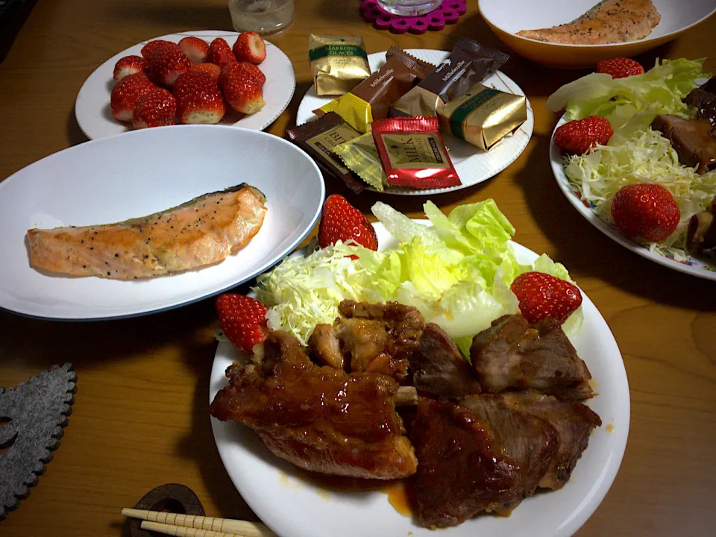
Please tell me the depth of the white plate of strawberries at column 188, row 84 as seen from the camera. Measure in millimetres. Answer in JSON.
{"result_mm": 602}
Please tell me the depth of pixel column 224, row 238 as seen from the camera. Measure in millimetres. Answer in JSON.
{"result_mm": 492}
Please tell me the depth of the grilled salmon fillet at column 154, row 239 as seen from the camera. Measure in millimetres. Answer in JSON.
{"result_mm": 487}
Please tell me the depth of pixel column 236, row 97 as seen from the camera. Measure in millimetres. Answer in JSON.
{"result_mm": 600}
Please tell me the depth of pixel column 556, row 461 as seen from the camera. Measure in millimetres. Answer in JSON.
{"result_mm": 366}
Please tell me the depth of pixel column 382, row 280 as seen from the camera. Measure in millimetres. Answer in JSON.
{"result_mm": 453}
